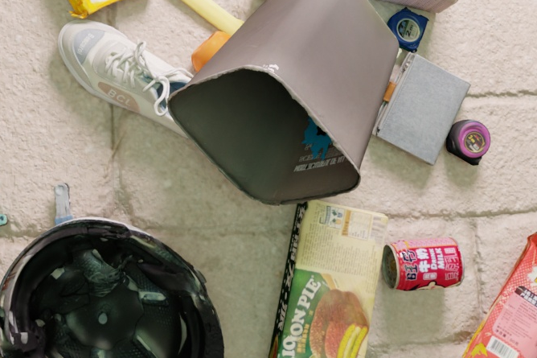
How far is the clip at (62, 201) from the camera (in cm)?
95.2
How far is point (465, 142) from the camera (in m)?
1.014
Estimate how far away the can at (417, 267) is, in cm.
98.9
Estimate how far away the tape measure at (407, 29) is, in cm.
104.5
